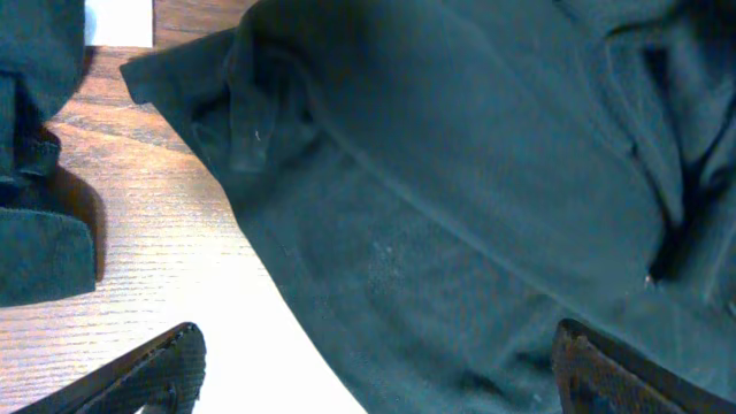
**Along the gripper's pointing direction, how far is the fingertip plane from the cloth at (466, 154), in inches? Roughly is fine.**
About 6 inches

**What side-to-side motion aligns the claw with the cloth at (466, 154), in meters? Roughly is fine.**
Right 0.06 meters

